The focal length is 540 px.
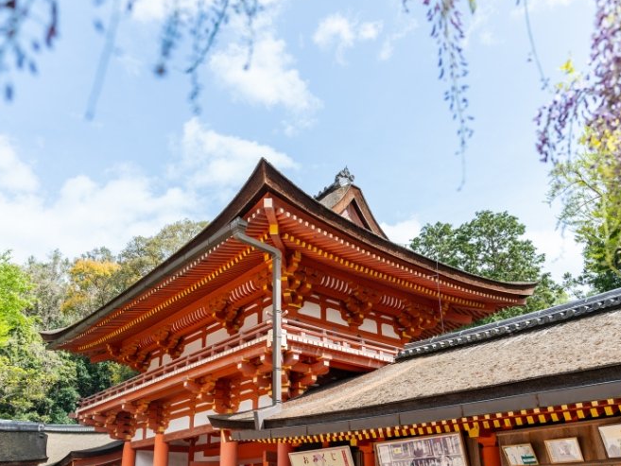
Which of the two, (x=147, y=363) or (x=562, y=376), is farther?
(x=147, y=363)

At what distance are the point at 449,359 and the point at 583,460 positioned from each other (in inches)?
132

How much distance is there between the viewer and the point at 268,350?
1033 cm

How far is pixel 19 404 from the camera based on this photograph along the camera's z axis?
28134 mm

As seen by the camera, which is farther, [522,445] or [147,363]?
[147,363]

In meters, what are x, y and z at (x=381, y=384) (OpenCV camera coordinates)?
(1.24, 2.65, 9.52)

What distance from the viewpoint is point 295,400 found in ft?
35.2

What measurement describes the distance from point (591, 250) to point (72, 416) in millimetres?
19950

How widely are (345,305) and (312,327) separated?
2.08 metres

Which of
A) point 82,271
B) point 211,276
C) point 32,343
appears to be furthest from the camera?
point 82,271

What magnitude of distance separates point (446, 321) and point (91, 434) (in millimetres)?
17864

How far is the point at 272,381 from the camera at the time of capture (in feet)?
34.1

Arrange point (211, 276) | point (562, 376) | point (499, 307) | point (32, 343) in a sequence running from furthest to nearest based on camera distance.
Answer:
point (32, 343), point (499, 307), point (211, 276), point (562, 376)

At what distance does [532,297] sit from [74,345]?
71.3 feet

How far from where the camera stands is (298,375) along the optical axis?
448 inches

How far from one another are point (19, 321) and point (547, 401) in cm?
3030

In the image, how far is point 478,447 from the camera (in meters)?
7.82

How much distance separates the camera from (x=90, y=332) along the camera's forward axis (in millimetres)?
16423

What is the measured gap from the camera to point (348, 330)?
12.9 m

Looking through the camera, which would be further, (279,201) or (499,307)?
(499,307)

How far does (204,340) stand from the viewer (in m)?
14.4

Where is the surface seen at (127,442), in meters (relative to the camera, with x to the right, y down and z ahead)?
(-5.51, 6.30, 16.15)

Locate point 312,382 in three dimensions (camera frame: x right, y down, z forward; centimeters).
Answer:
(4, 314, 1138)
